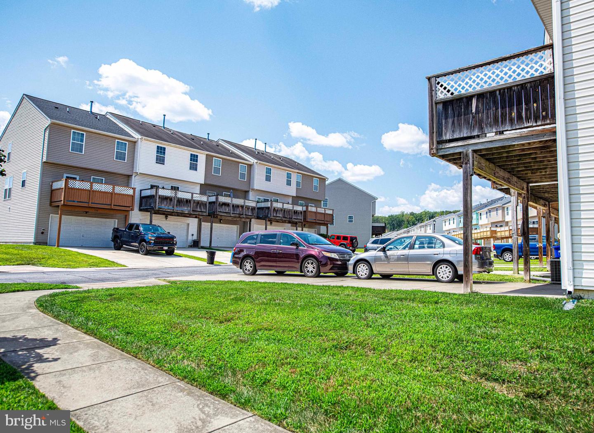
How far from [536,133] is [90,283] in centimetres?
1217

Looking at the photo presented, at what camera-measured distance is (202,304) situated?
21.9 feet

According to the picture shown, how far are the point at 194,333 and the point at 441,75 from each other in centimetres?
832

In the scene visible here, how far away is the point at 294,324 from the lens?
5199mm

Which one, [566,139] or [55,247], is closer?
[566,139]

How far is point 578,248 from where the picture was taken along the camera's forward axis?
7051 millimetres

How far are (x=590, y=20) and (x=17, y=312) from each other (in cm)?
1148

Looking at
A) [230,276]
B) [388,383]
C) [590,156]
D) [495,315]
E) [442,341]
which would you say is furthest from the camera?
[230,276]

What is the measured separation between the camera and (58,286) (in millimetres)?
9641

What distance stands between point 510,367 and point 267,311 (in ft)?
11.4

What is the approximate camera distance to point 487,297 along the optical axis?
23.5 ft

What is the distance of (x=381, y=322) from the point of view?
5.24 metres

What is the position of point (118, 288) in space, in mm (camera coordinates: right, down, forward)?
(-4135, 1659, 8914)

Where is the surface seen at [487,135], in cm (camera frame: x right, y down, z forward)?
(443, -188, 892)

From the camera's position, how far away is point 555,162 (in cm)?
1065

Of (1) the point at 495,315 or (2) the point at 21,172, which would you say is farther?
(2) the point at 21,172

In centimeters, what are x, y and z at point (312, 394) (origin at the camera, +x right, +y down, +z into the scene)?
(13, 148, 321)

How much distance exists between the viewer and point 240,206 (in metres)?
34.0

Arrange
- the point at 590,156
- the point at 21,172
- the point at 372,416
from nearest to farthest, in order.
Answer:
1. the point at 372,416
2. the point at 590,156
3. the point at 21,172

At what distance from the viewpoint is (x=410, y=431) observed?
2.65 meters

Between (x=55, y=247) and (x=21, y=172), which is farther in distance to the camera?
(x=21, y=172)

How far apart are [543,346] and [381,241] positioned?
826 inches

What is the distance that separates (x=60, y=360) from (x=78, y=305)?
2788 millimetres
